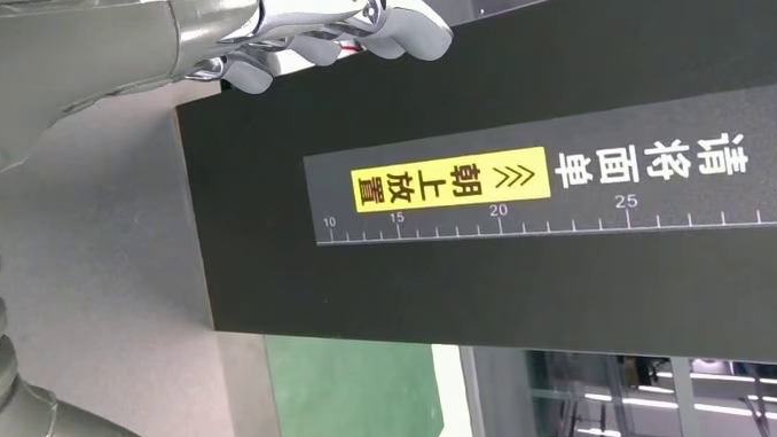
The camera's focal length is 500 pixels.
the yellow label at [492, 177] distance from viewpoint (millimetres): 217
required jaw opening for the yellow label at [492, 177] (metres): 0.02
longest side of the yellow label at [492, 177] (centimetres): 9
